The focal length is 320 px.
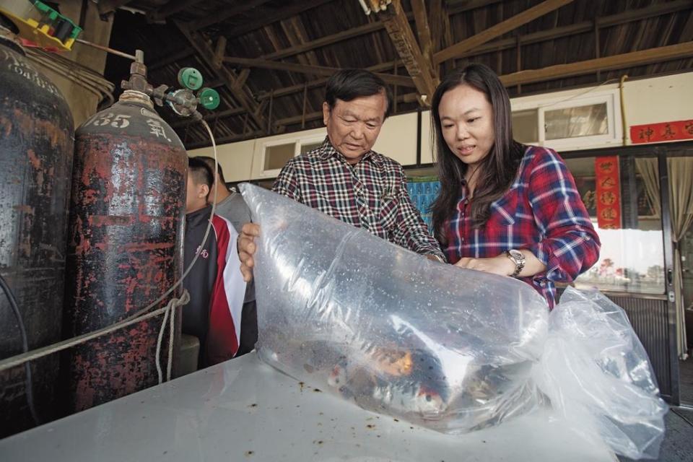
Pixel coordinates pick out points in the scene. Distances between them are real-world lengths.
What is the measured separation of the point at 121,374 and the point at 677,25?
5488 mm

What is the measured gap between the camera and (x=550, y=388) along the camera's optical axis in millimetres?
666

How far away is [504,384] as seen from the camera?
2.02 ft

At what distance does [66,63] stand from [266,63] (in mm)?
2523

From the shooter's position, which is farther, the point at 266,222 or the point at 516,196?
the point at 516,196

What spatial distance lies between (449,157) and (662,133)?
11.0 feet

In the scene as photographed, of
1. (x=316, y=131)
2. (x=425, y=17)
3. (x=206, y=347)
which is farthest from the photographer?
(x=316, y=131)

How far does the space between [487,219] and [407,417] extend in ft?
2.67

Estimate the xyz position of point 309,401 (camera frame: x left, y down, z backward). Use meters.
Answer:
(0.08, 0.36, -0.69)

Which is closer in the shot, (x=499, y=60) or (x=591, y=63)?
(x=591, y=63)

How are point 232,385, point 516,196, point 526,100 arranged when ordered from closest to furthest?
1. point 232,385
2. point 516,196
3. point 526,100

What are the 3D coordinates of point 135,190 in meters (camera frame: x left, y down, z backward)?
(0.55, -0.11, -0.85)

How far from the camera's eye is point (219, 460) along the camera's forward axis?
1.56 feet

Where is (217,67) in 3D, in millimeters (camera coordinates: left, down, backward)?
(1927, -2445, -4859)

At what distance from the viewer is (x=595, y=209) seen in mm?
3881

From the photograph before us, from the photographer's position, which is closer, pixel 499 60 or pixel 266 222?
pixel 266 222

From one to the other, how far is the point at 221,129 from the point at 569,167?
5.66 m

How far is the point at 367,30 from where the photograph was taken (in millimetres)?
4145

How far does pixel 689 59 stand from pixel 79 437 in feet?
19.1

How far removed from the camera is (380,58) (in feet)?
15.0

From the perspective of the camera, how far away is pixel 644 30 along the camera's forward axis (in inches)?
140

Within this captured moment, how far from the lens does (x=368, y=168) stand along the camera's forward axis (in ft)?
5.49

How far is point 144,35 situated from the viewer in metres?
4.74
